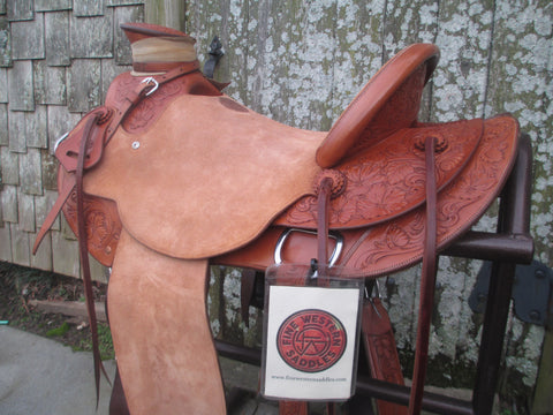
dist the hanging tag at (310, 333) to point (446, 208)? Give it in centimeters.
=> 22.2 centimeters
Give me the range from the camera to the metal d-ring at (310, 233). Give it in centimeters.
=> 60.5 centimeters
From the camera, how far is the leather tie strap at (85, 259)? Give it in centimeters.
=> 68.9 centimeters
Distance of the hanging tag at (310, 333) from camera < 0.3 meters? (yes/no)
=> no
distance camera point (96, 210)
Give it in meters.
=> 0.713 meters
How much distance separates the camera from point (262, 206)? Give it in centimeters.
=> 60.6 centimeters
